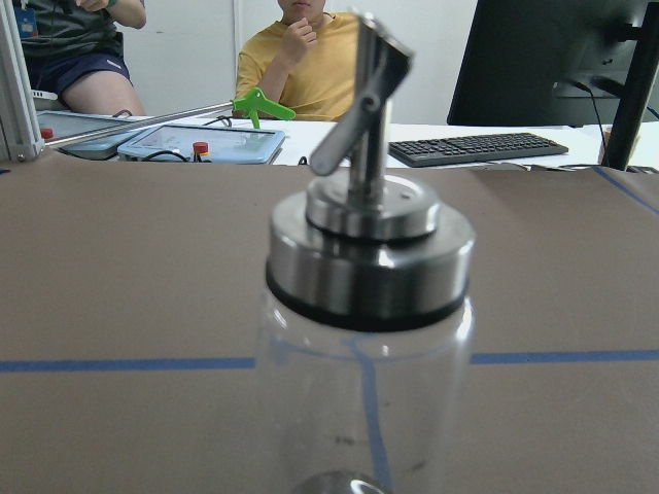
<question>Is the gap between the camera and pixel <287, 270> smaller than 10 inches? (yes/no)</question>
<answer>yes</answer>
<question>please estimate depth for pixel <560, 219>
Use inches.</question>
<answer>roughly 21.6 inches</answer>
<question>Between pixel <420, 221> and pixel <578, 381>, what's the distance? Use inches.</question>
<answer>roughly 10.3 inches</answer>
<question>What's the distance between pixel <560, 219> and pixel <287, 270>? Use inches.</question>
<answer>roughly 20.3 inches</answer>
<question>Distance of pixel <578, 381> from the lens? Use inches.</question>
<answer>roughly 12.2 inches</answer>
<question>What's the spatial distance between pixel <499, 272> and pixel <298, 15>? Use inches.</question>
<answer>roughly 51.2 inches</answer>
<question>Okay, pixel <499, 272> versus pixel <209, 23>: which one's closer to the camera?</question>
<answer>pixel <499, 272></answer>
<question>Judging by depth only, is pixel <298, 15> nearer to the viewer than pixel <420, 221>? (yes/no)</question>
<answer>no</answer>
